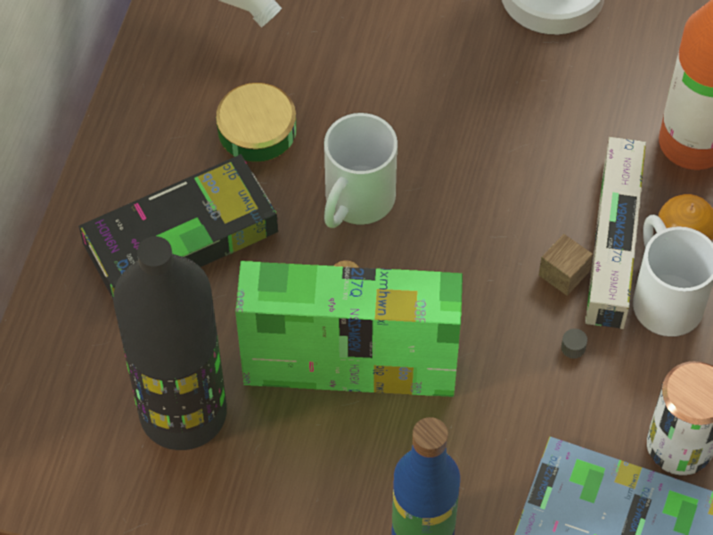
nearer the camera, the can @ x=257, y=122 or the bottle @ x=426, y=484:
bottle
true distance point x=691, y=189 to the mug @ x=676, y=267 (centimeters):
11
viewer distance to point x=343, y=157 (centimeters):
205
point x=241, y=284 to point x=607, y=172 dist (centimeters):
43
